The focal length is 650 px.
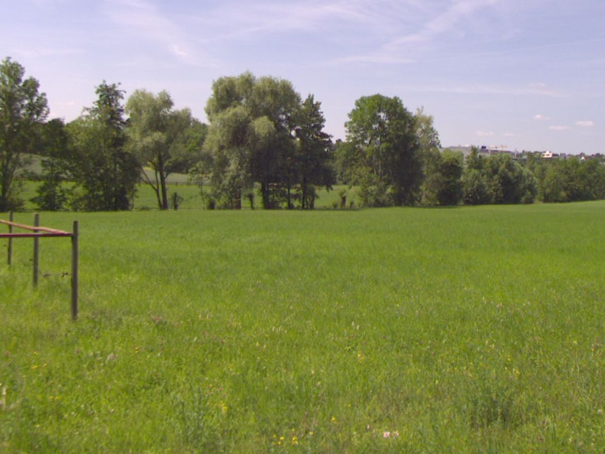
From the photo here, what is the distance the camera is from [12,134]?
70.6 m

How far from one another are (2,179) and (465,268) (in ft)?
215

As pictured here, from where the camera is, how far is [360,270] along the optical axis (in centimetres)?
1469

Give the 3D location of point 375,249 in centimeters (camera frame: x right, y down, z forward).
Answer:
(233, 66, 2064)

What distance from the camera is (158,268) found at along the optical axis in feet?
47.7

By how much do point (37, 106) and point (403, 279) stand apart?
69031 mm

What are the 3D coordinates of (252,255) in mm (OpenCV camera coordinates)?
(-1380, 761, 18096)

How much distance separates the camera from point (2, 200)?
73105 mm

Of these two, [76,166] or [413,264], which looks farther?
[76,166]

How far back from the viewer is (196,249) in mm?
20230

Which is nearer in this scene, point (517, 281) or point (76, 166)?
point (517, 281)

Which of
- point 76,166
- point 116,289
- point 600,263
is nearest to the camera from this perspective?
point 116,289

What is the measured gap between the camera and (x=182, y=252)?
62.8ft

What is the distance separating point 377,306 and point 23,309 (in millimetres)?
4776

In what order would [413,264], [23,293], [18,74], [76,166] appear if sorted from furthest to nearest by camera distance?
[76,166], [18,74], [413,264], [23,293]

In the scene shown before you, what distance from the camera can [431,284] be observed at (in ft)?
40.8

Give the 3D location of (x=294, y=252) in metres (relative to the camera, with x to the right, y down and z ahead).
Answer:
(-0.23, 0.68, 18.52)

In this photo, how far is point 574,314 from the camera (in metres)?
8.36

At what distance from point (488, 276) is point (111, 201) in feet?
233

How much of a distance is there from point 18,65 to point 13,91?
4.63 meters

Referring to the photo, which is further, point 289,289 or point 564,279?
point 564,279

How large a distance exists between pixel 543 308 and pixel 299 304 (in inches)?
129

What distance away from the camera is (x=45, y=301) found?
9299 mm
